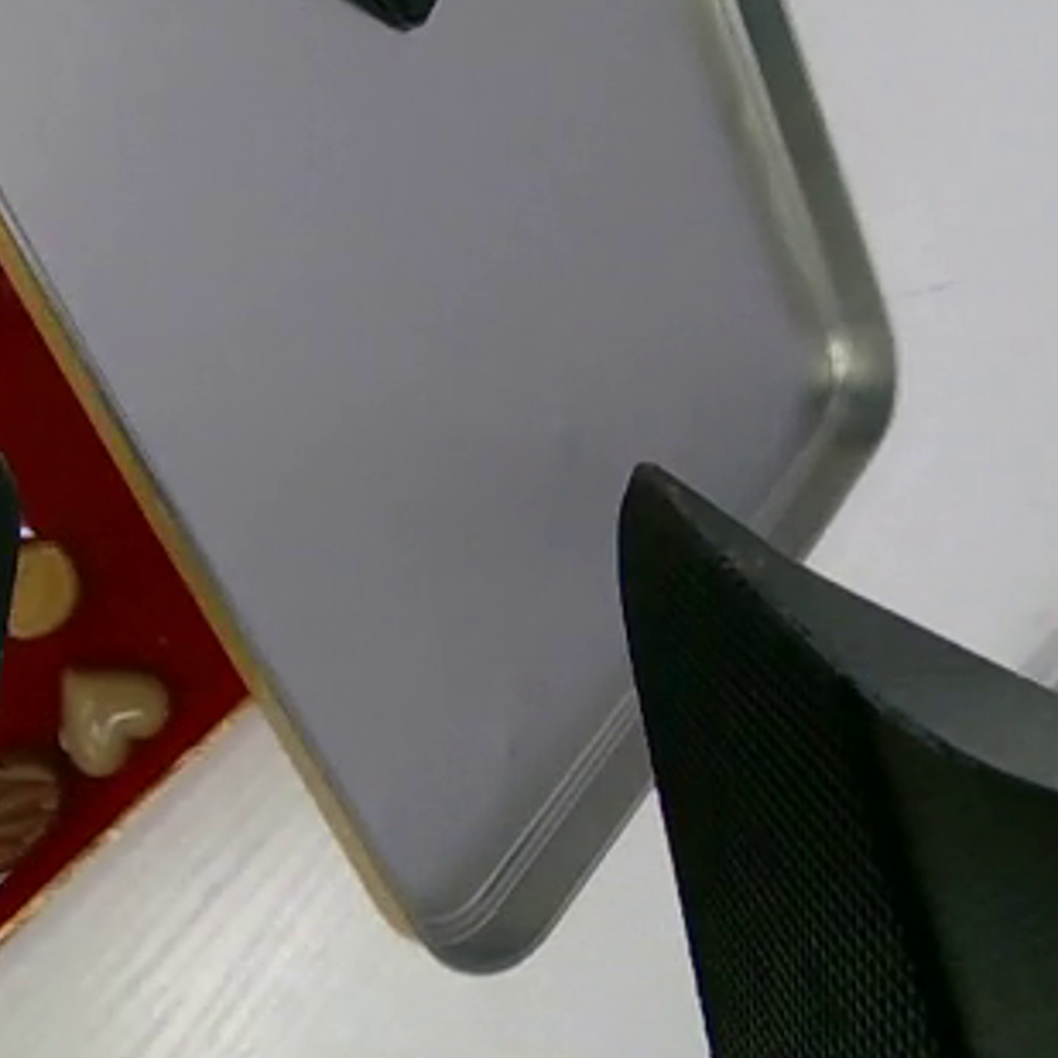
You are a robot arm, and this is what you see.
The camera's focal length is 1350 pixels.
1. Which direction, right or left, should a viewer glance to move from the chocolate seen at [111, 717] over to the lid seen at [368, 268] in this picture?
right
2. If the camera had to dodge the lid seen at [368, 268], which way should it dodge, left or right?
right
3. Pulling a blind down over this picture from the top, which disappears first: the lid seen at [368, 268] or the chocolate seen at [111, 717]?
the lid
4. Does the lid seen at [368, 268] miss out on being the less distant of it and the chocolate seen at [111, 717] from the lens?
no
